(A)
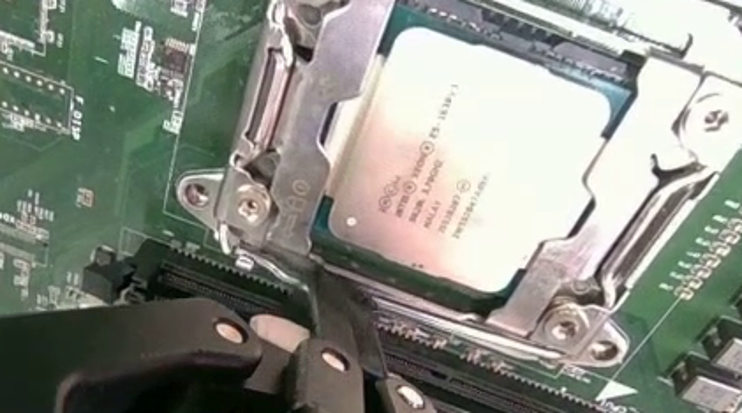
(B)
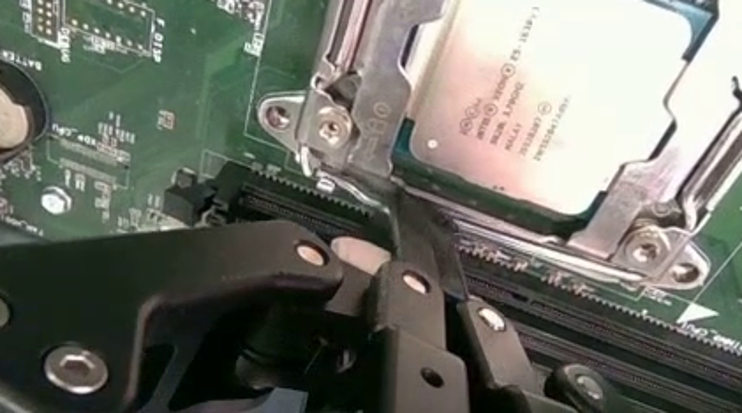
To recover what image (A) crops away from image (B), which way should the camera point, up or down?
down
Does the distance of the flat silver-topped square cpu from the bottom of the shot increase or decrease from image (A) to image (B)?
increase
